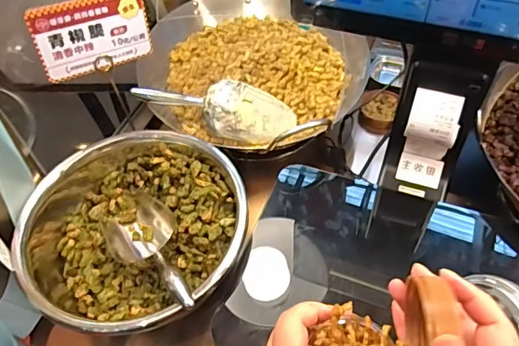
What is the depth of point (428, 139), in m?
0.534
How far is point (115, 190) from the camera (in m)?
0.565
